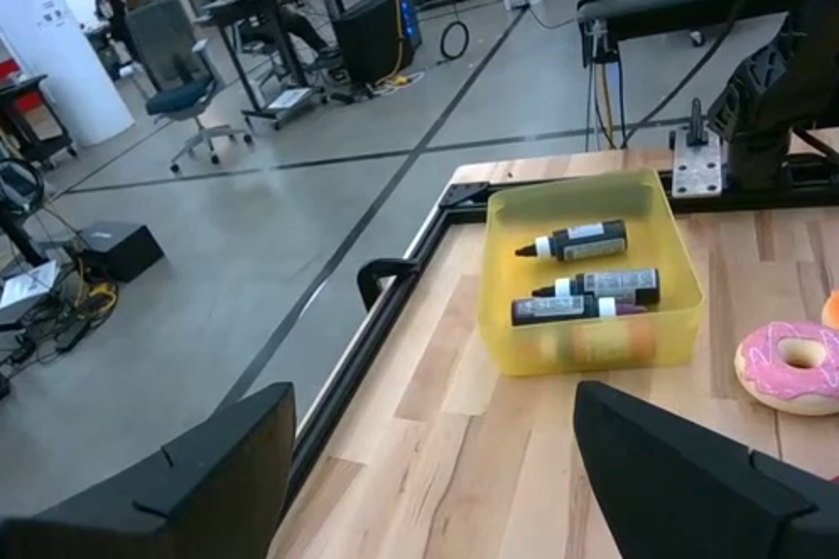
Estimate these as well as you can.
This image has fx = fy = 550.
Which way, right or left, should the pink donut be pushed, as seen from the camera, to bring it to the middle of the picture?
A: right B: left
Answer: B
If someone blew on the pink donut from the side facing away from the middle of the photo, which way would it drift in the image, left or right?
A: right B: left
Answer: B
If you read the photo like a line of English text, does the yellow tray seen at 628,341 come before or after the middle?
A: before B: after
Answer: B
